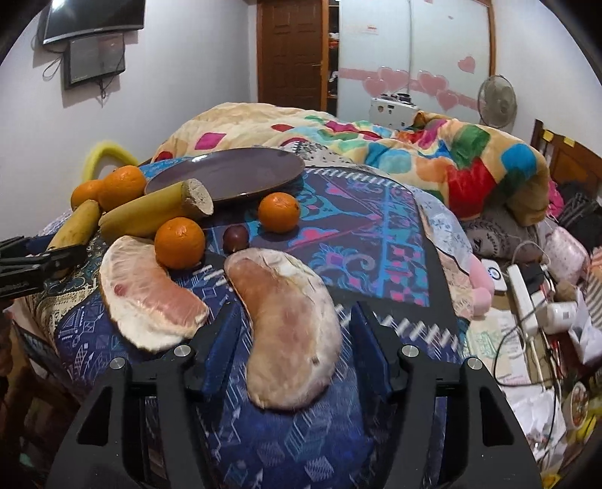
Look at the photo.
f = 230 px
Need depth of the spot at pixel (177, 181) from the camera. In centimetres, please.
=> 27.1 centimetres
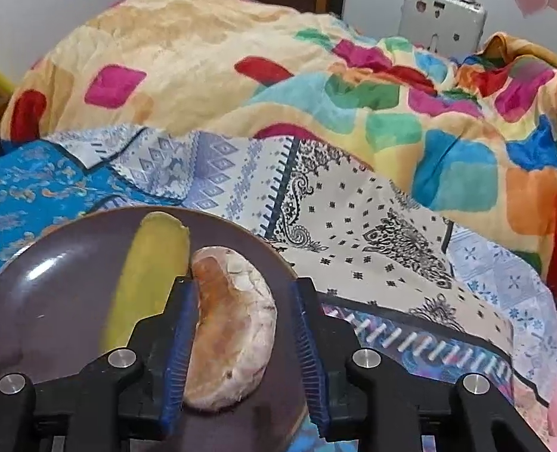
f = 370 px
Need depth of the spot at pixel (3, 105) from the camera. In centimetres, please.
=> 55.8 centimetres
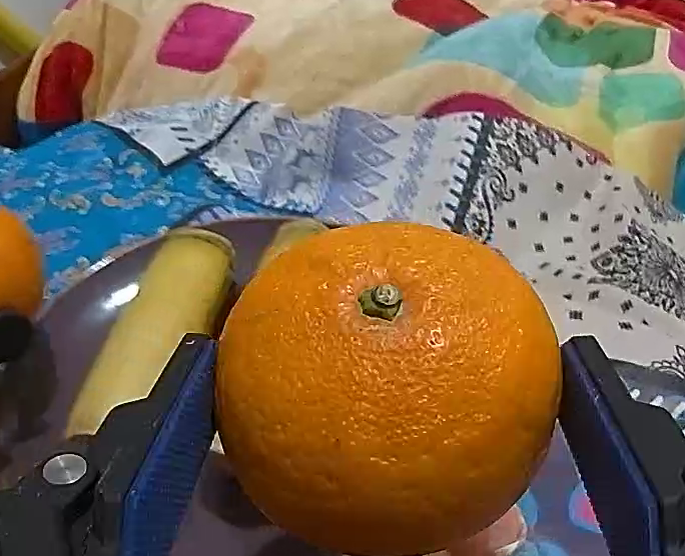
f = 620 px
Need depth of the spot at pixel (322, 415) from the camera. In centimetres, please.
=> 9.0 centimetres
